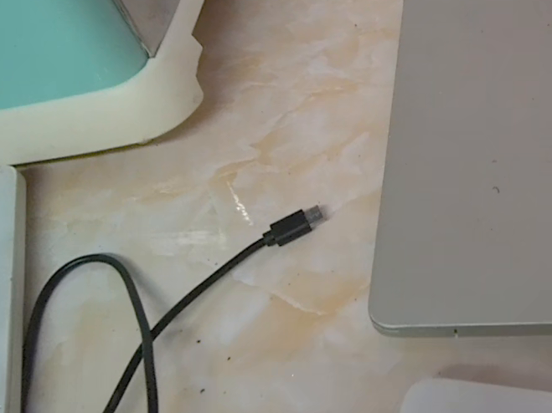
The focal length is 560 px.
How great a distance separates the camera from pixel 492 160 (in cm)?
24.4

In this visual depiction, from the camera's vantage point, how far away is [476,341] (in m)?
0.20

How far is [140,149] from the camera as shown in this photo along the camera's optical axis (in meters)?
0.34

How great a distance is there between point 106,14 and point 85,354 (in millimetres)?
141

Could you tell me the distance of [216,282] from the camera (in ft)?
0.87

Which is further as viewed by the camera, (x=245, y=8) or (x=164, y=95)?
(x=245, y=8)

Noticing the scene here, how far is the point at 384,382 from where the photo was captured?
0.21 m

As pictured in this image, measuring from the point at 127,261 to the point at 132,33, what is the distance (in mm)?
101

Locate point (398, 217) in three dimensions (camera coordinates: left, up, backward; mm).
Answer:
(-53, -4, -241)

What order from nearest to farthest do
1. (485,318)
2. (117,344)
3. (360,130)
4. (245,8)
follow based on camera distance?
(485,318), (117,344), (360,130), (245,8)

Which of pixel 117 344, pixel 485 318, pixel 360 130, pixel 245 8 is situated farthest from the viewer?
pixel 245 8

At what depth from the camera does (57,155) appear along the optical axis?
1.090 ft

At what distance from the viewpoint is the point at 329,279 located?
0.800ft

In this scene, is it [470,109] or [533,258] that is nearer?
[533,258]

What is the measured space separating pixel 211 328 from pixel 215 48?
7.56 inches

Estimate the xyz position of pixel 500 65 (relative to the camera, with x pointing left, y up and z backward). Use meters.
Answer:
(-0.116, 0.070, -0.279)

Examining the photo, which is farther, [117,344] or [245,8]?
[245,8]

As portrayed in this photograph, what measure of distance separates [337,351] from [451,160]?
9.7cm

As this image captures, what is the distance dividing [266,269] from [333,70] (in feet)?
0.42

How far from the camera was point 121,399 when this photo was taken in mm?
244

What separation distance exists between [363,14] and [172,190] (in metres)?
0.15

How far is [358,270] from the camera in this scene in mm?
242

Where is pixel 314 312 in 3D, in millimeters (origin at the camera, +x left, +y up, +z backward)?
(-17, -41, -237)
